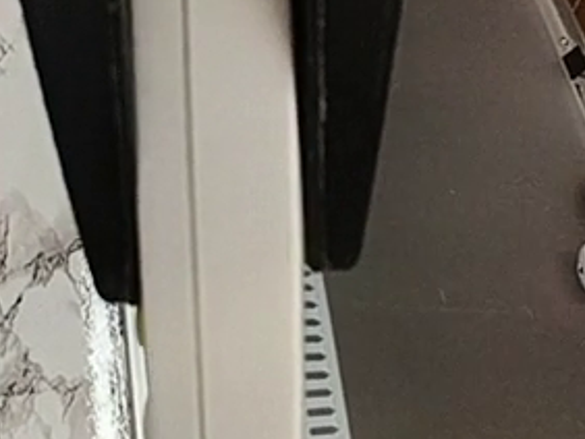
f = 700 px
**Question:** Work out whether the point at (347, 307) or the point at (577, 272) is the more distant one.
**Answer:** The point at (577, 272)

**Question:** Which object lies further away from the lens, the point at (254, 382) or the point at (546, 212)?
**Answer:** The point at (546, 212)

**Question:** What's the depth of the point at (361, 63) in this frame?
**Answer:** Roughly 6.1 centimetres

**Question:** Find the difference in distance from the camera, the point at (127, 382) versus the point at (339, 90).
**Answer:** Roughly 27.7 centimetres

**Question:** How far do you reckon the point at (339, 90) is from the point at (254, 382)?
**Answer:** Roughly 2.8 centimetres

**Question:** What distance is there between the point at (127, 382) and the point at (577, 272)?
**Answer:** Roughly 39.8 centimetres

